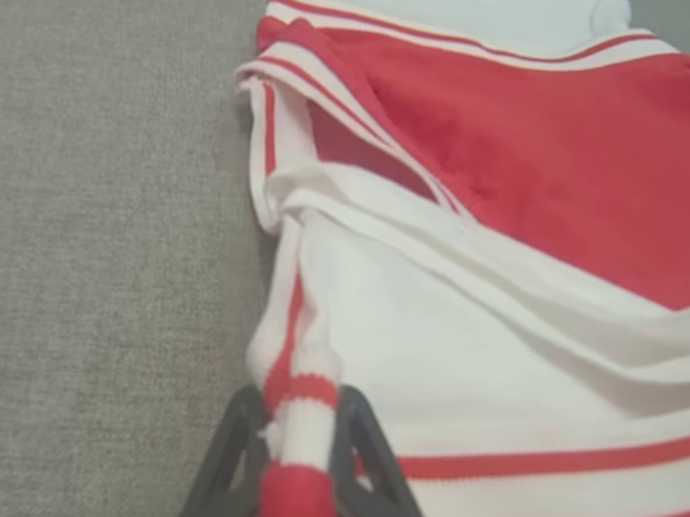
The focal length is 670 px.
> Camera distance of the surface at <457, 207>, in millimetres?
About 175 mm.
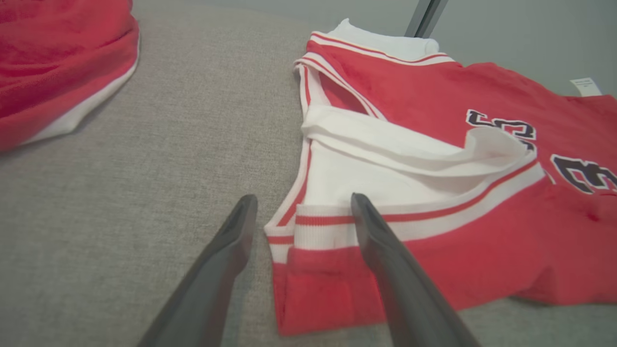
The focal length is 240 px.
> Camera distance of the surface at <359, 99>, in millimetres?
About 167 mm.
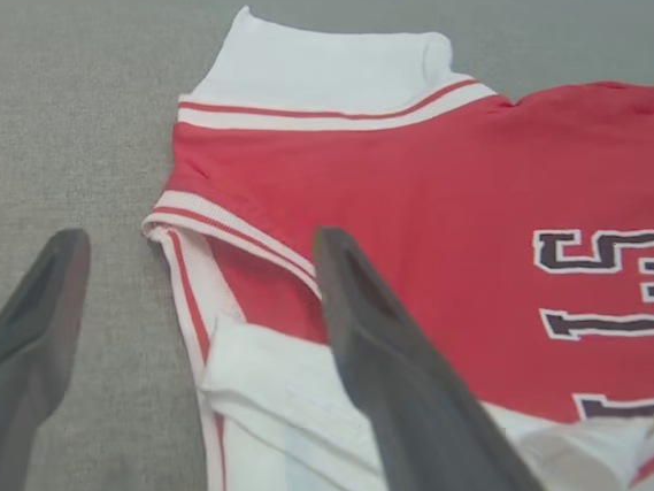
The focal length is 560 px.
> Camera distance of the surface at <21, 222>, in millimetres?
About 195 mm.
